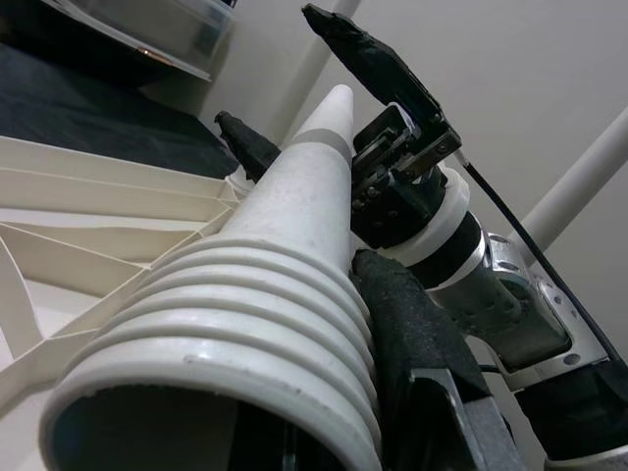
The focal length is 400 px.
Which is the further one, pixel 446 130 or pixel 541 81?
pixel 541 81

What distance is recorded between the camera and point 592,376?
0.769ft

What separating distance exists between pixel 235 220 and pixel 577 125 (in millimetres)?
553

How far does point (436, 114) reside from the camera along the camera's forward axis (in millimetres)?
167

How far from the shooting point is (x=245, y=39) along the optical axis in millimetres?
806

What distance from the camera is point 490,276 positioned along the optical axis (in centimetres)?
21.8

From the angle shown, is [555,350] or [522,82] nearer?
[555,350]

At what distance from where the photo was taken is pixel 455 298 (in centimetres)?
22.7

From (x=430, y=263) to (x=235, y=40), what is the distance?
768 mm

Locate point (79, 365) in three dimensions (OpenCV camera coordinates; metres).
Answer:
(-0.039, 0.021, 0.065)

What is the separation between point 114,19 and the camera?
71.7cm

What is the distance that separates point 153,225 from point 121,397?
1.174 feet

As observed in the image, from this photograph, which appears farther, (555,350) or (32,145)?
(32,145)

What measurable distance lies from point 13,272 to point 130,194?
0.160 m

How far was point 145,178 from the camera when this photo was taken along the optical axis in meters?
0.436

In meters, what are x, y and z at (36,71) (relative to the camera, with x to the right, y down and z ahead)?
(-0.438, -0.257, 0.618)

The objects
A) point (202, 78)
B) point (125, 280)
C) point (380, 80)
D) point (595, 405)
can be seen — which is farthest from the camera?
point (202, 78)

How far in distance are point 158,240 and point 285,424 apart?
0.329 metres

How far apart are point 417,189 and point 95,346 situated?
158 mm

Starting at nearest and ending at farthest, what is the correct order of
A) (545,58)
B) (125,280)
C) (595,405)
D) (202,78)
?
(595,405) → (125,280) → (545,58) → (202,78)

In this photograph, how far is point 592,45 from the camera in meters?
0.493

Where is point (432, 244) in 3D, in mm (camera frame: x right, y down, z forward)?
(59, 5, 203)

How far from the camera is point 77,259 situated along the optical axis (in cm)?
28.7
